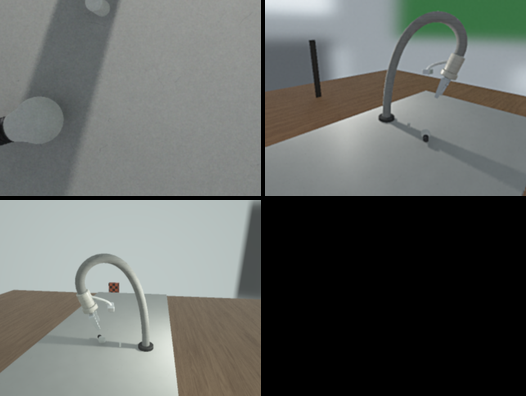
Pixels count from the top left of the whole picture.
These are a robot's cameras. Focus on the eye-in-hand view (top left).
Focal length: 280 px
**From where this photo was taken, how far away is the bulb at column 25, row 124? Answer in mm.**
244 millimetres.

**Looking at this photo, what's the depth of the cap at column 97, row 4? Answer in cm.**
23.9 centimetres.

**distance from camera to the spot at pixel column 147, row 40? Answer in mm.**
260 millimetres.

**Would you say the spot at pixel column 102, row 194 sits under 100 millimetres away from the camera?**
No.

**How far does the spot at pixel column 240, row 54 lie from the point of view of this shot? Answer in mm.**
246 millimetres.

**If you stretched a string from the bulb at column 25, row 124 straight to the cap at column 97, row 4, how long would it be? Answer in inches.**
4.7 inches.

